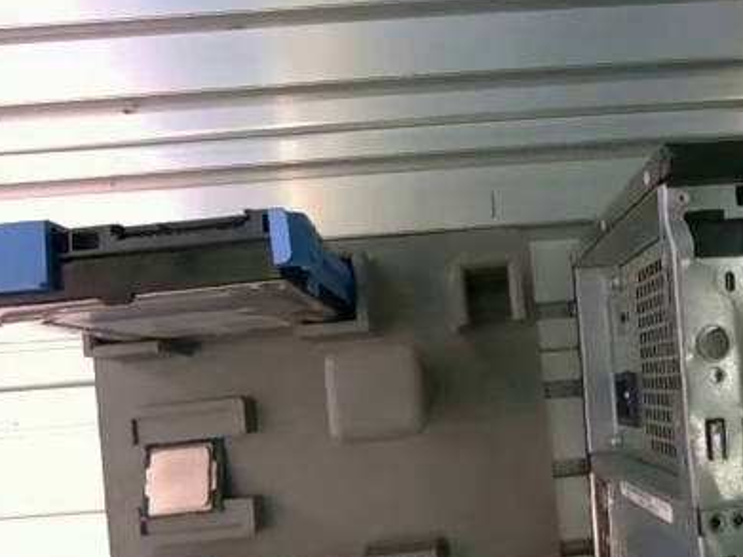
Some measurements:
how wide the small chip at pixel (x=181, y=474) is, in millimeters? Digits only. 34
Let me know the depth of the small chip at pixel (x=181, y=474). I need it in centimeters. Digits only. 35.7
